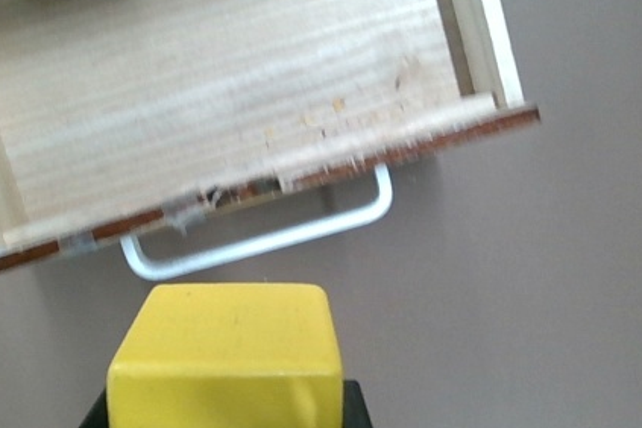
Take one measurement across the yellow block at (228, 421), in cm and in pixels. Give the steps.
Real span ≈ 4.8 cm
Opposite edges: (110, 421), (340, 421)
Span in pixels = 340 - 110 = 230 px
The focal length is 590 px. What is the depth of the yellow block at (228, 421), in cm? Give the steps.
Depth = focal length · real span / span in pixels = 590 · 4.8 / 230 = 12.3 cm
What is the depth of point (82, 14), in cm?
37.0
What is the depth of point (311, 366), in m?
0.121
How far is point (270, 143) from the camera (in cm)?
37.6
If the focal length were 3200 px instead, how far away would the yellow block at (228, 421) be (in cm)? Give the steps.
Depth = focal length · real span / span in pixels = 3200 · 4.8 / 230 = 66.8 cm
